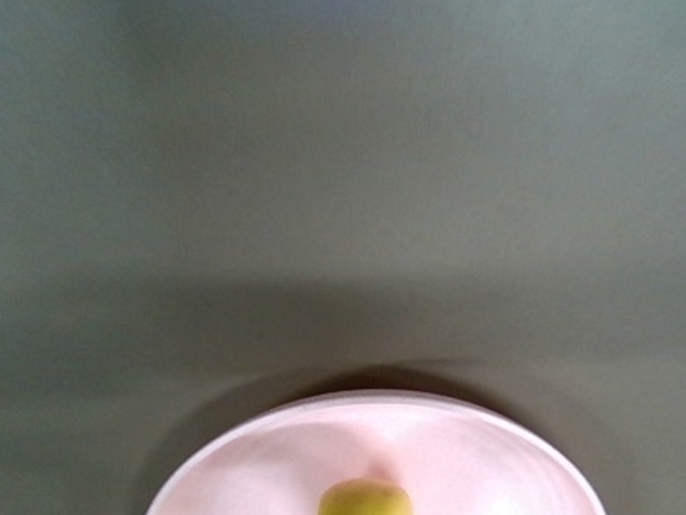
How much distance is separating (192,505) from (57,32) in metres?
0.175

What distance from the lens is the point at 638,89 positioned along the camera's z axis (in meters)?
0.202

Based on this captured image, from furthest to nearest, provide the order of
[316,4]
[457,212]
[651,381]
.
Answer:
[651,381]
[457,212]
[316,4]

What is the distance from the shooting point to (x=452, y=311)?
0.772ft

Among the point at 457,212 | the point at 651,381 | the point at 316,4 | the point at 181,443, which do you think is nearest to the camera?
the point at 316,4

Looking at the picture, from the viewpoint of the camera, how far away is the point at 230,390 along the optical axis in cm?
25.4

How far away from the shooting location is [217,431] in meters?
0.263

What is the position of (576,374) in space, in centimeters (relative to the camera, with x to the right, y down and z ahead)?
(9.1, 4.6, 24.2)

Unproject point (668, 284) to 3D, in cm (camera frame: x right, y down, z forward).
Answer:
(11.9, 1.0, 22.6)

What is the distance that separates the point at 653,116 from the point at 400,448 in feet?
0.497

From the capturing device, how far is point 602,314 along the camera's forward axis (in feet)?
0.760

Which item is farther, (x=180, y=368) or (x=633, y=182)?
(x=180, y=368)

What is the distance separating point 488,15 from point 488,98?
0.94 inches

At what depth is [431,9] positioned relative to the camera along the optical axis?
198mm

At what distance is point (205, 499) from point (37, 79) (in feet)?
0.532

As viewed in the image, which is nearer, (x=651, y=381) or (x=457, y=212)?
(x=457, y=212)

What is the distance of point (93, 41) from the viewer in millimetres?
209

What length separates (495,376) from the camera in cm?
24.4

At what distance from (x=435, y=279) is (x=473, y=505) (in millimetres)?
103

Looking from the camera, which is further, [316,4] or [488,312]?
[488,312]

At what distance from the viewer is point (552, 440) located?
25.5 centimetres

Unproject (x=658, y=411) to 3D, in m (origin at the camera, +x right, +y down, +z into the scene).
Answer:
(0.128, 0.062, 0.247)
